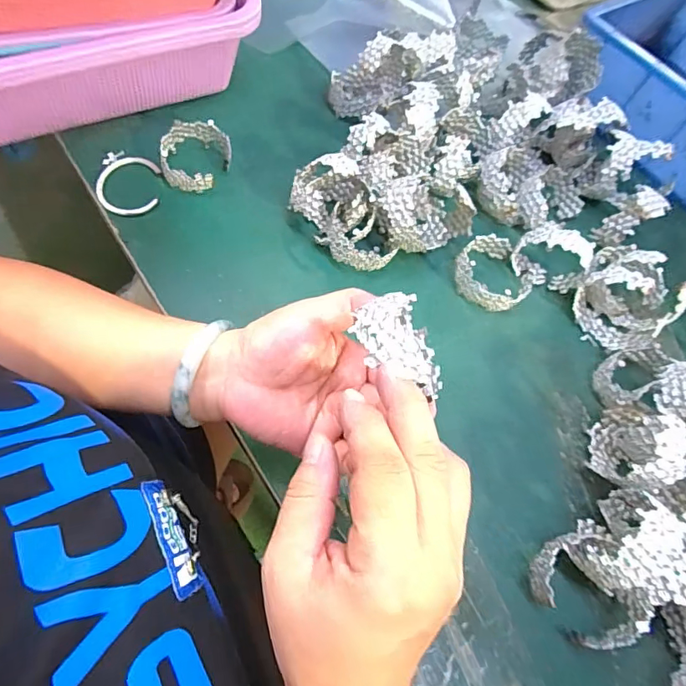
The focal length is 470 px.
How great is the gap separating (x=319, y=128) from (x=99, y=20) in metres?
0.22

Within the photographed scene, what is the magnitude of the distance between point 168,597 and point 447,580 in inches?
4.42

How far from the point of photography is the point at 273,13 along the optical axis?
0.52 metres

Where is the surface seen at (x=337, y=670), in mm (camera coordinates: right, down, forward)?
(-3, 114, 167)

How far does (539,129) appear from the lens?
18.13 inches

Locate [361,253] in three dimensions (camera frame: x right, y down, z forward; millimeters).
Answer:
(12, -73, 377)

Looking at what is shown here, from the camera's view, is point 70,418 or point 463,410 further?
point 463,410

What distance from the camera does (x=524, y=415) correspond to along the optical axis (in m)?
0.38

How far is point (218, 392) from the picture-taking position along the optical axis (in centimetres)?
25.8

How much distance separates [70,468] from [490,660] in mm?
268

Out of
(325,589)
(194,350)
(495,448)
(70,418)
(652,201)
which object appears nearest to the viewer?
(325,589)

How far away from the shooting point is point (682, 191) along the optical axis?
504 millimetres

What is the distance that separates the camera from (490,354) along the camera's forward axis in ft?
1.29

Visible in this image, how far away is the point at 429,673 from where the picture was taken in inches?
11.27

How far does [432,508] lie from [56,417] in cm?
16.0

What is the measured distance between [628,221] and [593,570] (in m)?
0.33

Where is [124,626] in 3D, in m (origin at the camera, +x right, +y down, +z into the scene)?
(-0.081, 0.104, 0.165)

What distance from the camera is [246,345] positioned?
0.25m

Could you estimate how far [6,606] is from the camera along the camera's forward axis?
141mm

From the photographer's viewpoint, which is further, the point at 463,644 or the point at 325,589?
the point at 463,644

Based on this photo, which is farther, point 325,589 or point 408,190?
point 408,190

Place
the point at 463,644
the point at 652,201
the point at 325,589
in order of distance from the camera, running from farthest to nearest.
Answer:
the point at 652,201 → the point at 463,644 → the point at 325,589

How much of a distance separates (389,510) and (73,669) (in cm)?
11.6
